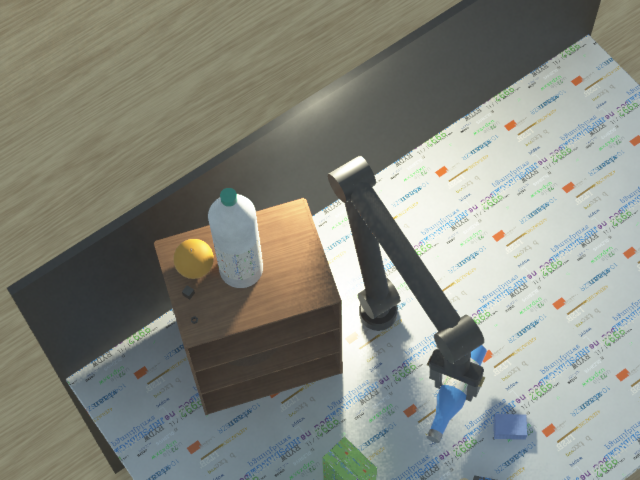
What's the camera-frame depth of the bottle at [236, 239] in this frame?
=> 2.39 m
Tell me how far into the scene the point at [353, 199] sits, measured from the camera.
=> 2.59 m
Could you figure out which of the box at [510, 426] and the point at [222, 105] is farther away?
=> the point at [222, 105]
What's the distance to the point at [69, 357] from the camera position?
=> 2.87 m
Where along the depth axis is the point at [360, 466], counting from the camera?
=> 2.67 m
